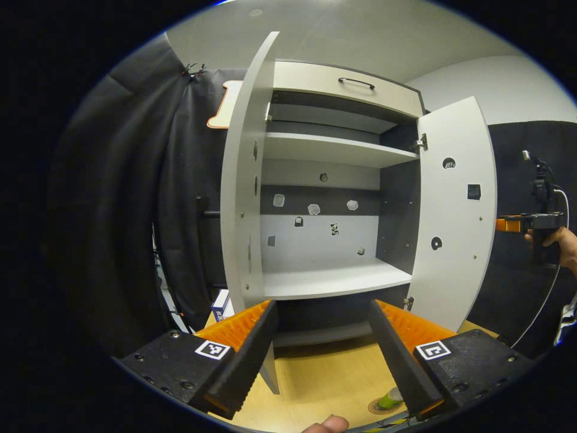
The front-to-back separation from the surface at (437, 152) back to the surface at (345, 224) is thirty-four centimetres.
Of the surface at (430, 213) and the surface at (306, 244), the one nearer the lens is the surface at (430, 213).
From where the picture was taken, the surface at (318, 183) is about sixty-nine centimetres away.
